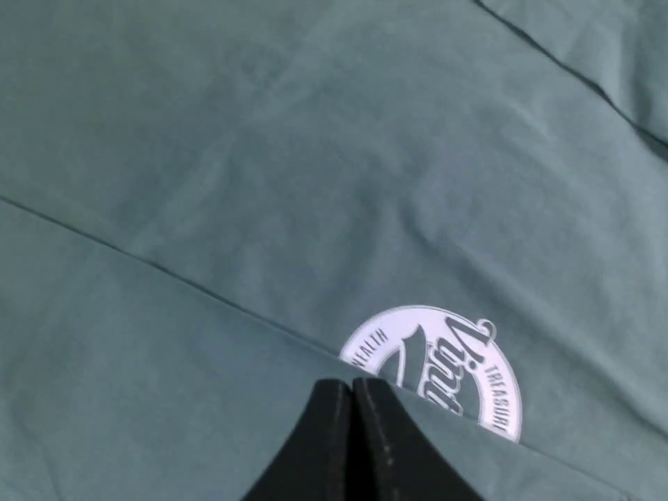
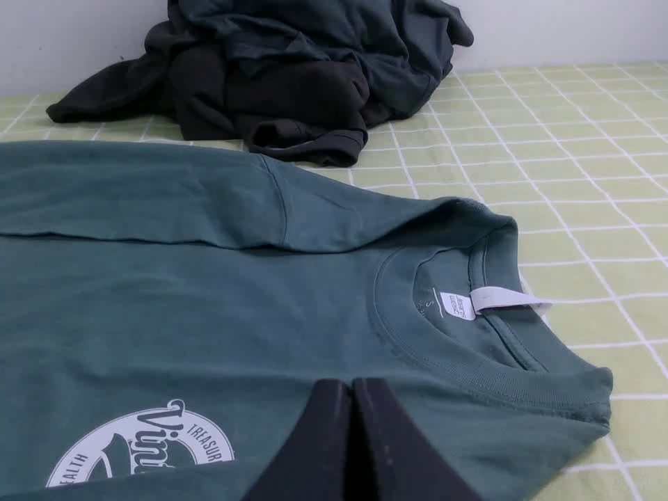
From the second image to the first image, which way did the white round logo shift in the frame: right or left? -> right
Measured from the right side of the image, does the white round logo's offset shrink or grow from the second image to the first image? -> shrink
